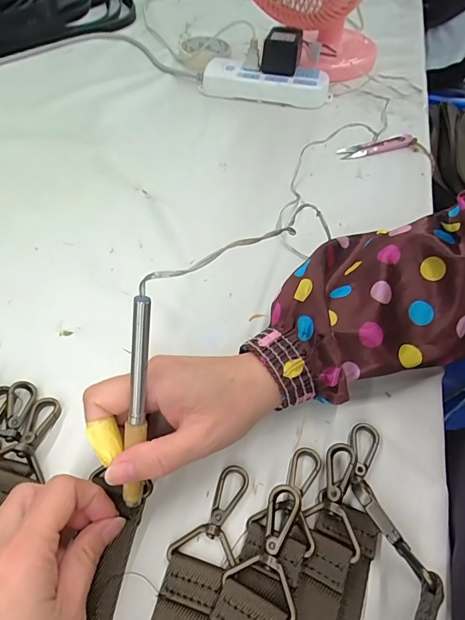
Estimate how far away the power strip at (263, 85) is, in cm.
57.0
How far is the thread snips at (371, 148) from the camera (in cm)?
48.3
